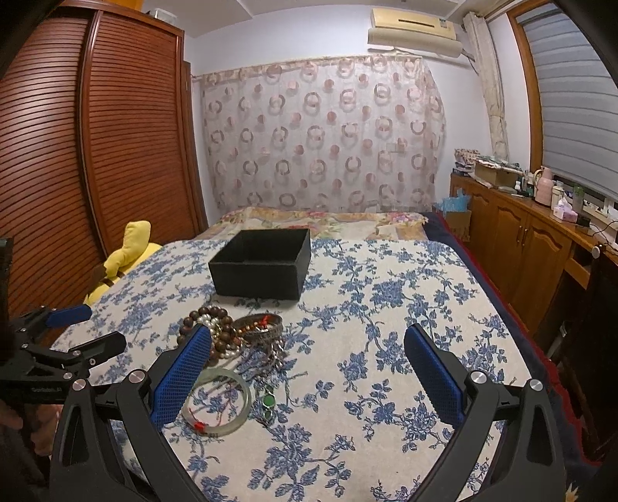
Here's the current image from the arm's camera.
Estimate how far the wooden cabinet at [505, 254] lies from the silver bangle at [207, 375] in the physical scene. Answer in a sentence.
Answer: The distance separating the silver bangle at [207, 375] and the wooden cabinet at [505, 254] is roughly 167.8 cm.
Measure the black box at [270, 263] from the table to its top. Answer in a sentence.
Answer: As it sits, the black box at [270, 263] is 5.7 cm tall.
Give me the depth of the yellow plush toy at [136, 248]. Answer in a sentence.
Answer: The distance from the camera to the yellow plush toy at [136, 248] is 63.8 cm.
